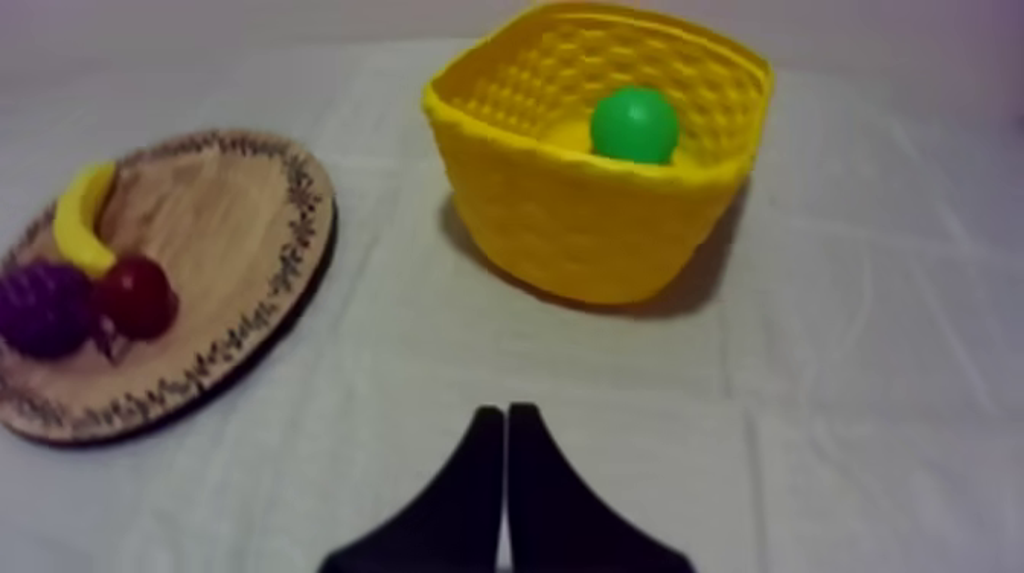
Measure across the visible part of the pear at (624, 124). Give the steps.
Real size: about 5.8 cm
Edges: (590, 124), (677, 124)
Size in pixels = 677 - 590 = 87 px
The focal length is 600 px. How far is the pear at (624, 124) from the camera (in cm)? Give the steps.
Distance = focal length * real size / size in pixels = 600 * 5.8 / 87 = 40.0 cm
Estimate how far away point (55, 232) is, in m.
0.329
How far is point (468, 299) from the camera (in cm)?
34.1
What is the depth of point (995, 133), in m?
0.543
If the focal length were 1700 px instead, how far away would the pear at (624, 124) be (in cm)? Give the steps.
Distance = focal length * real size / size in pixels = 1700 * 5.8 / 87 = 113.3 cm
